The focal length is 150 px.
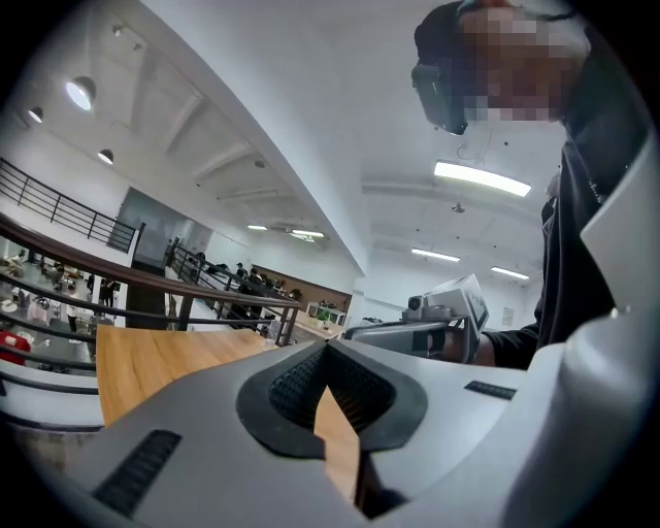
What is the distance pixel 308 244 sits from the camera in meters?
5.84

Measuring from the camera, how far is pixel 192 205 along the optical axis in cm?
412.8

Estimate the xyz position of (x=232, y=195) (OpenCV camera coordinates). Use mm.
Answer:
(-3216, -2363, 4584)

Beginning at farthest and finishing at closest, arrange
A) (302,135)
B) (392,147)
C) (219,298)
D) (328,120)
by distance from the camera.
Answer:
(392,147)
(328,120)
(302,135)
(219,298)

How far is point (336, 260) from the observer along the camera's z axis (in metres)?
5.46

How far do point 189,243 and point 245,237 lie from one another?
89.42 inches

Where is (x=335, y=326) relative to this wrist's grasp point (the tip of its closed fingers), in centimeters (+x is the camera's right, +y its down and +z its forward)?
(12.6, 92.7, 226.6)

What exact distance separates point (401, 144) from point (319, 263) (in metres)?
4.34

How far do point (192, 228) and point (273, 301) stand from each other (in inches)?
220.27

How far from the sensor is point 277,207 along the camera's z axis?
4703mm

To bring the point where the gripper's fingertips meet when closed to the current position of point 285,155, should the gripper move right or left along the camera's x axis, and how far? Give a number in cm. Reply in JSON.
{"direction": "left", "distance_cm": 34.2}

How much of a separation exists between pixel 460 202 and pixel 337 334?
3.16m

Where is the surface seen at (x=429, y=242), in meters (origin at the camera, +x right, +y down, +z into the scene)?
(2.799, -0.601, 3.811)

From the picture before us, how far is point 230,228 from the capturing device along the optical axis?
5.63m

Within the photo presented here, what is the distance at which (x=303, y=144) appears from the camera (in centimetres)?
125.4

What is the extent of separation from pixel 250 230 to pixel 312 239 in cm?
317.4

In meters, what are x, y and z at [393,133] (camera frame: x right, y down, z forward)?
(0.929, -1.846, 1.712)

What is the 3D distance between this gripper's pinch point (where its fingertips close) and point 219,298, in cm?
111.4

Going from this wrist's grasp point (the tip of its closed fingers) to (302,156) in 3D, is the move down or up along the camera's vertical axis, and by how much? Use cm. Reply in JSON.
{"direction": "up", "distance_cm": 106.3}

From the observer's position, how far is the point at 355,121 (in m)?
1.69

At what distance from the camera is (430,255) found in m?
3.38

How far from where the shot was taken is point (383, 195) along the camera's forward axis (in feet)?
9.47

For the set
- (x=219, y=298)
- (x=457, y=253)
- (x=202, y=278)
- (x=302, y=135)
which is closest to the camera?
(x=219, y=298)

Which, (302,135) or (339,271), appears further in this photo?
(339,271)

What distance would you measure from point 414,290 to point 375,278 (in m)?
1.25

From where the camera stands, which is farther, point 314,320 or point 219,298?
point 314,320

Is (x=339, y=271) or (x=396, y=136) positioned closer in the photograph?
(x=396, y=136)
